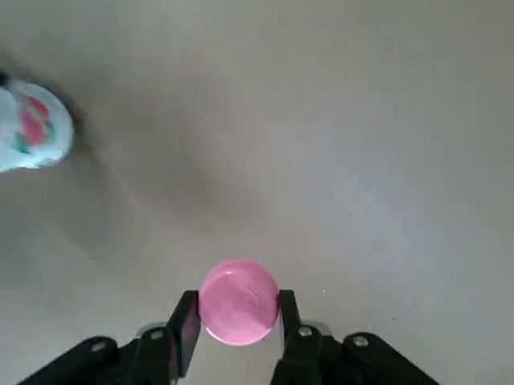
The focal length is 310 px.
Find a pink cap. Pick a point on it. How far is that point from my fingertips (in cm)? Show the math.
Where the fingertips would meet: pixel (241, 302), depth ~ 15.6 cm
Pink cap: pixel (239, 290), depth ~ 14.4 cm
Ahead = object depth - fingertip depth = 14.4 - 15.6 = -1.2 cm
Right of the fingertips ~ 0.0 cm
Down from the fingertips ~ -1.0 cm
Straight-line distance = sqrt(ahead**2 + right**2 + down**2) = sqrt((-1.2)**2 + 0.0**2 + (-1.0)**2) = 1.6 cm
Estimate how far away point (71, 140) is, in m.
0.26
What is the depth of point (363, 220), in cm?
27.6
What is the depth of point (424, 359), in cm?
30.4
